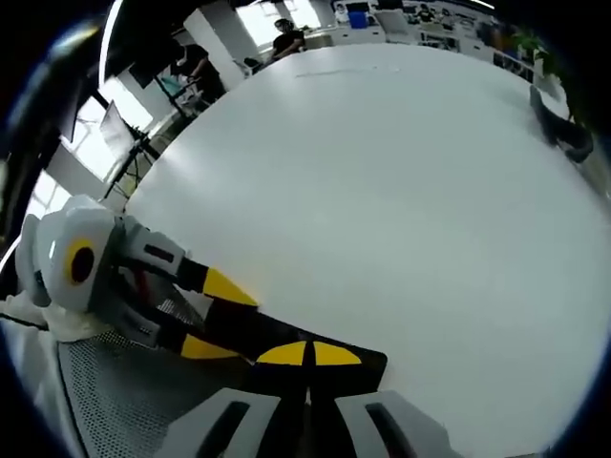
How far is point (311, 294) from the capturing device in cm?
15.4

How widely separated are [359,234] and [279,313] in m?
0.092

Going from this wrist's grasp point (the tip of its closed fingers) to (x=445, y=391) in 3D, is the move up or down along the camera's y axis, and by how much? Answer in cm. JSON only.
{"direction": "down", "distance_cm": 4.6}

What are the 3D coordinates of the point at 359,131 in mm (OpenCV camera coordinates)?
(68, -147, 221)

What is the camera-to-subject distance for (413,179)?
0.543 feet

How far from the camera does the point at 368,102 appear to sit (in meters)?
0.251

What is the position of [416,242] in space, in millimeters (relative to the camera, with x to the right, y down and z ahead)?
(87, -2, 141)

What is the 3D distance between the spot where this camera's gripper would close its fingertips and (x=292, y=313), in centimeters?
3.3

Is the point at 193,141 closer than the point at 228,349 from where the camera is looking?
No

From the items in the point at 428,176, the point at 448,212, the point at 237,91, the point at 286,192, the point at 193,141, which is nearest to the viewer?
the point at 448,212

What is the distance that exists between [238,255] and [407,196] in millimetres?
173

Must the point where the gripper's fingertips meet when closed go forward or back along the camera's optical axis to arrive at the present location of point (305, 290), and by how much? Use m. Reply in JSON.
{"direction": "forward", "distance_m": 0.029}

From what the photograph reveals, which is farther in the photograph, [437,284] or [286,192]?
[286,192]

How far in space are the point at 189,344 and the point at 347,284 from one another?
0.129m

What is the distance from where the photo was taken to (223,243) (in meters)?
0.211

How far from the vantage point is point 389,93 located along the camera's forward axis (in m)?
0.249

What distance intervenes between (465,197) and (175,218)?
0.391 meters

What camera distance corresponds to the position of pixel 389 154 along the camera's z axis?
0.189 meters

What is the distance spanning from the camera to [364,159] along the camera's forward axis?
197 mm

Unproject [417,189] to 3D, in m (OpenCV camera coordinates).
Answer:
(0.103, -0.052, 0.160)

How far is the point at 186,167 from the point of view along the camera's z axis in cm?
36.8

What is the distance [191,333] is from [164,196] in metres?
0.361

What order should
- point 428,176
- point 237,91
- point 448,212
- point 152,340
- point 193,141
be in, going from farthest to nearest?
point 237,91 > point 193,141 > point 428,176 > point 448,212 > point 152,340

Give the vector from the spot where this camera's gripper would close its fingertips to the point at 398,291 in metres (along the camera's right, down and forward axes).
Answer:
(0.055, -0.022, 0.004)

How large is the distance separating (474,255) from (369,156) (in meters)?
0.144

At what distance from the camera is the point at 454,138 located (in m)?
0.168
